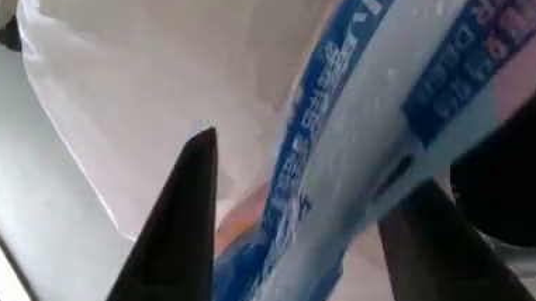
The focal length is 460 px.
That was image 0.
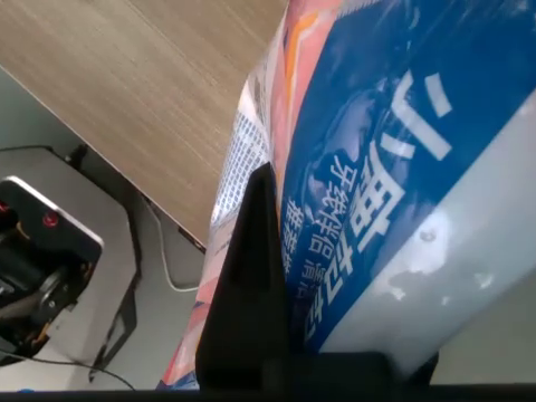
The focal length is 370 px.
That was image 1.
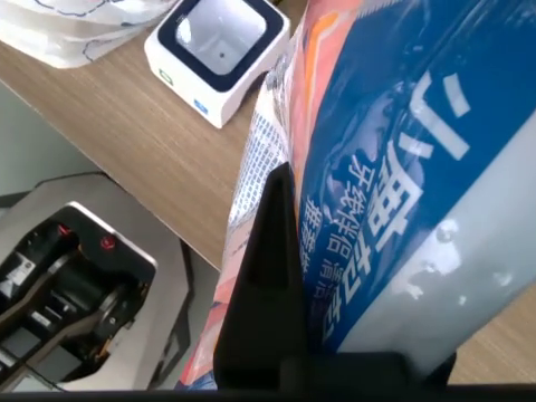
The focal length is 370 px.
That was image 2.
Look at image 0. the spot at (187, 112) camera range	9.5 inches.
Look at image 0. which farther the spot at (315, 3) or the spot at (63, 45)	The spot at (315, 3).
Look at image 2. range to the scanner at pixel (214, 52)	13.1 inches.
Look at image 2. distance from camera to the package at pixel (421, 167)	2.1 inches.
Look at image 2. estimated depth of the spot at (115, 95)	14.9 inches.
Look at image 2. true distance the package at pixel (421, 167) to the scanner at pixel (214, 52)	12.4 inches.
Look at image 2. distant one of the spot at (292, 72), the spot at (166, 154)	The spot at (166, 154).
